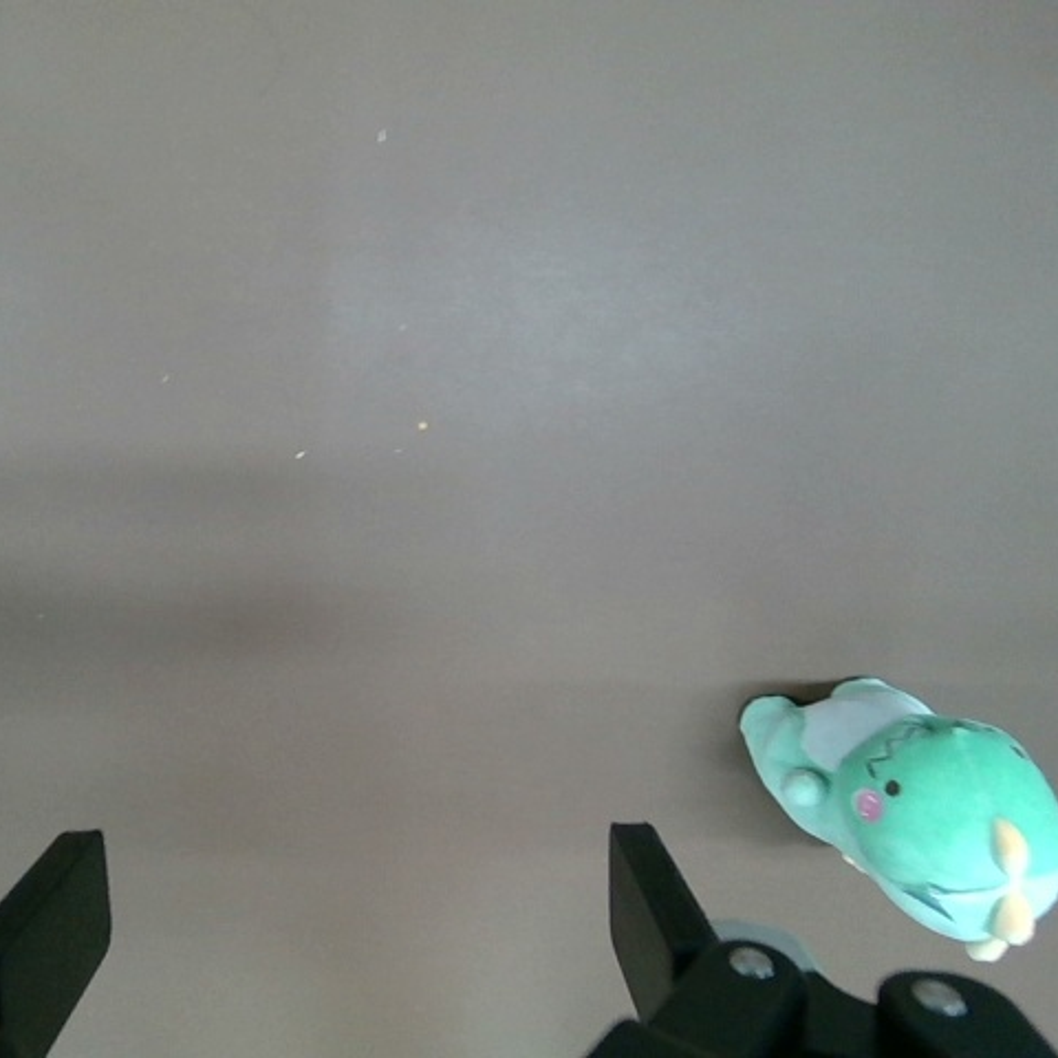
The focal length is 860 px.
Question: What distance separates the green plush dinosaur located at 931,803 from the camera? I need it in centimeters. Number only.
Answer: 42.6

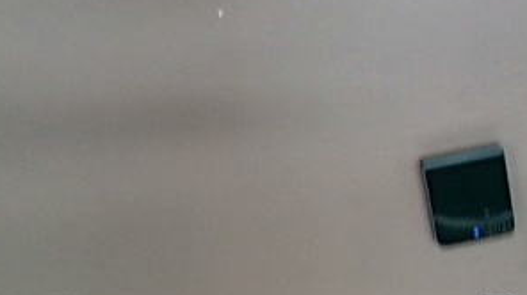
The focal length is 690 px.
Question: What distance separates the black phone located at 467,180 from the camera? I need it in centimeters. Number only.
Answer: 60.0

